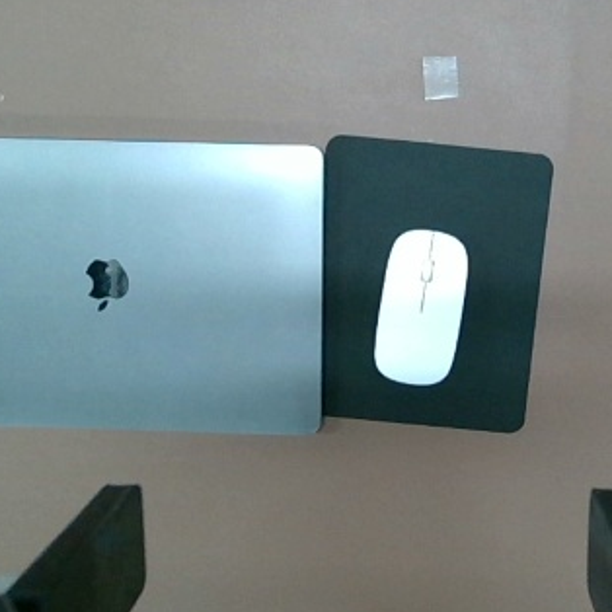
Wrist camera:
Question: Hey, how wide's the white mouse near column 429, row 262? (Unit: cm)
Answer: Around 5.7 centimeters across.

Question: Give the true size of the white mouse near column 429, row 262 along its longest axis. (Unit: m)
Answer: It's about 0.109 meters long.

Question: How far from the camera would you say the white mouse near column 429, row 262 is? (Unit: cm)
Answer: Roughly 53.3 centimeters from the viewpoint.

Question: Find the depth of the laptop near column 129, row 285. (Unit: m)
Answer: Roughly 0.533 meters.

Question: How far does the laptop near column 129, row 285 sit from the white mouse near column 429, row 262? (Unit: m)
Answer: Around 0.213 meters, point to point.

